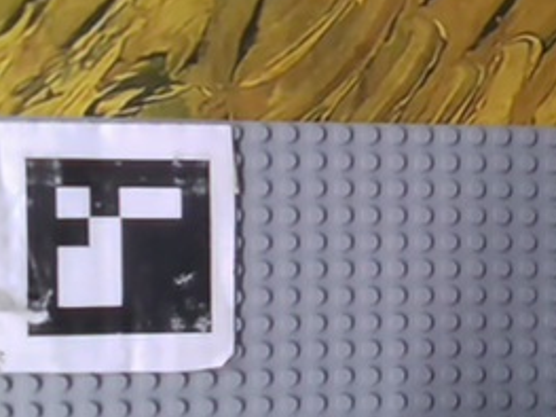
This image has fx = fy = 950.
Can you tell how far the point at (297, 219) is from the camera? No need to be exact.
283 millimeters

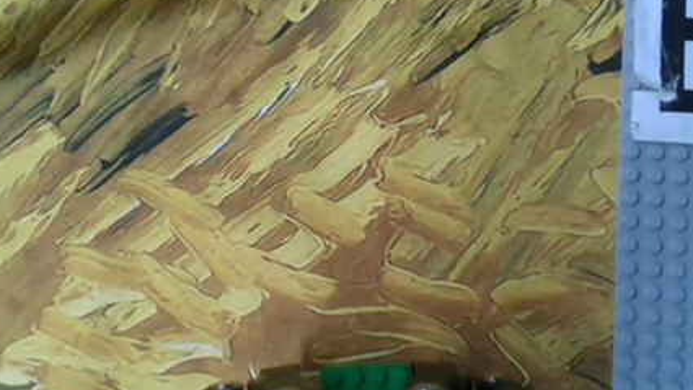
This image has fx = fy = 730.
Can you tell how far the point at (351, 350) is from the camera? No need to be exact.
266 millimeters

